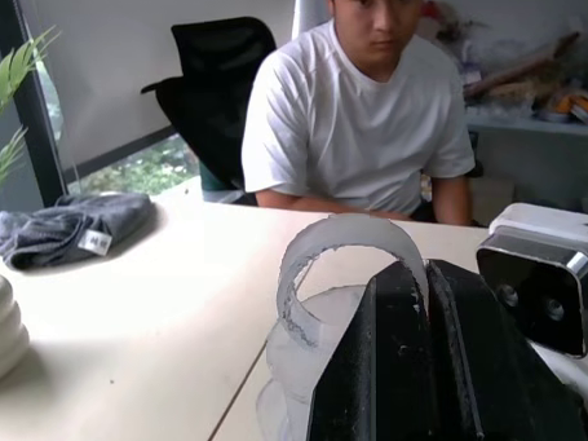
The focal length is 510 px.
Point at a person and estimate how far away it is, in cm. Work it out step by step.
Position in the image: (350, 110)
Edge pixels: (259, 69), (460, 78)
Apparent size = sqrt((460 - 259)**2 + (78 - 69)**2) = 201 px
Actual size ~ 41.2 cm
Distance = focal length * actual size / apparent size = 510 * 41.2 / 201 = 104.5 cm
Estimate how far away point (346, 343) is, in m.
0.07
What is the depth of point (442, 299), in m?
0.08
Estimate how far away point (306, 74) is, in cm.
92.4
